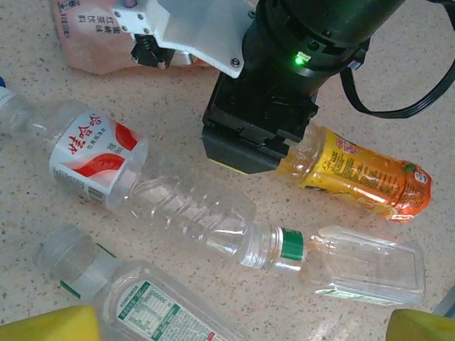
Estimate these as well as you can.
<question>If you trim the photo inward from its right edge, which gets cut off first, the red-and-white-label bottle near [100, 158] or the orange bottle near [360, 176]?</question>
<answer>The orange bottle</answer>
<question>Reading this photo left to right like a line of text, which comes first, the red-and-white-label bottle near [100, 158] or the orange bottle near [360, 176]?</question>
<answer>The red-and-white-label bottle</answer>
